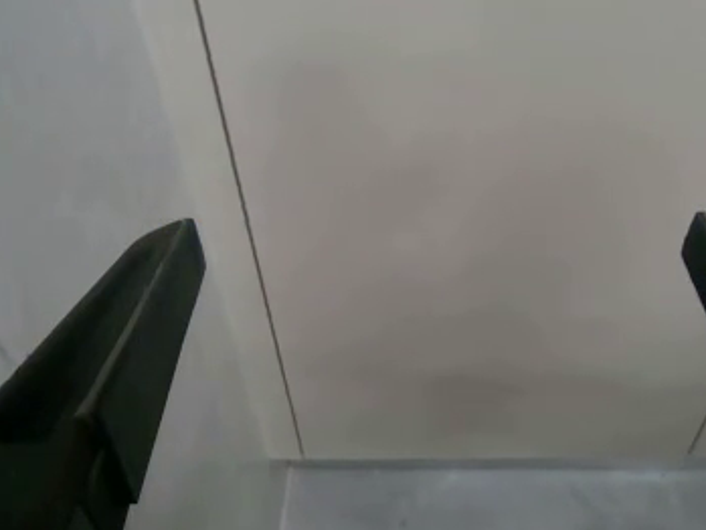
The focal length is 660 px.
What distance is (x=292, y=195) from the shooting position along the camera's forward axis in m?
0.434

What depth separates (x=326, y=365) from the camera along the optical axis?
570 mm

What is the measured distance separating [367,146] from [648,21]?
173mm

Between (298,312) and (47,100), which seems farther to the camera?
(298,312)

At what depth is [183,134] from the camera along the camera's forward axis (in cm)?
39.8

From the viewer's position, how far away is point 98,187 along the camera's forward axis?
1.033 ft

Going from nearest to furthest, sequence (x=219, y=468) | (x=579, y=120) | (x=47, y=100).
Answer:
1. (x=47, y=100)
2. (x=579, y=120)
3. (x=219, y=468)

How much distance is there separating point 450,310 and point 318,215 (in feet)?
0.456

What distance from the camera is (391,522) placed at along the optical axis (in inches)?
28.92

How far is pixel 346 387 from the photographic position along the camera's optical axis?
593mm

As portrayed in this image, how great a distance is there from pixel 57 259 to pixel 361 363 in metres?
0.321

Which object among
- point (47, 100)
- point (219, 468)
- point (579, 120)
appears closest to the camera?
point (47, 100)

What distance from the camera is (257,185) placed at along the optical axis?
1.404ft

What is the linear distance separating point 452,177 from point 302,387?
0.264 metres

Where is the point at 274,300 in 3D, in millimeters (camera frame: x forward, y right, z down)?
(510, -60, 27)

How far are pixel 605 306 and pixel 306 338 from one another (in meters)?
0.242

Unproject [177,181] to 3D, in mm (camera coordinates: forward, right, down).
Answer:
(406, -106, -51)

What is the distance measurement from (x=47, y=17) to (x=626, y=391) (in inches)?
21.28

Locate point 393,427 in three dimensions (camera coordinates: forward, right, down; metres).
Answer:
(0.645, 0.040, 0.160)

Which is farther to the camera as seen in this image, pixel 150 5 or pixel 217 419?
pixel 217 419

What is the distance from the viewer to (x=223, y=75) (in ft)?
1.223

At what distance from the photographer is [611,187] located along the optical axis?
0.422 meters

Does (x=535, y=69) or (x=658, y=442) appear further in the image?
(x=658, y=442)
